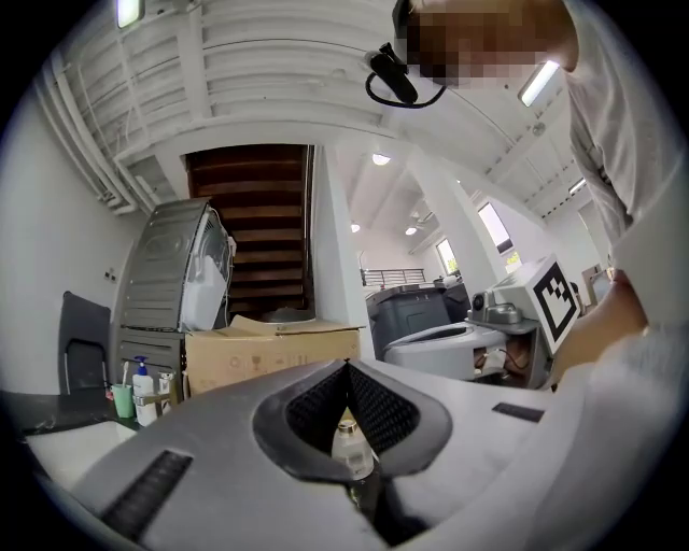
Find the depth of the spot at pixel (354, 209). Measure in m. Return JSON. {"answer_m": 4.85}
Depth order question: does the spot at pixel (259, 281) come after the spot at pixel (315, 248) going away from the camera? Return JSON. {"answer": true}
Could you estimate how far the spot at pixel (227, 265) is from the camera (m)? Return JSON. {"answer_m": 1.14}
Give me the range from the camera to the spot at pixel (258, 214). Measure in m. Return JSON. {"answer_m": 1.61}
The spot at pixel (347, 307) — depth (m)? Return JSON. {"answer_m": 0.74}
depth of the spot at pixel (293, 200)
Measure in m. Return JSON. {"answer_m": 1.67}
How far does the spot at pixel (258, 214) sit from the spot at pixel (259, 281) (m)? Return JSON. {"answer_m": 0.94}
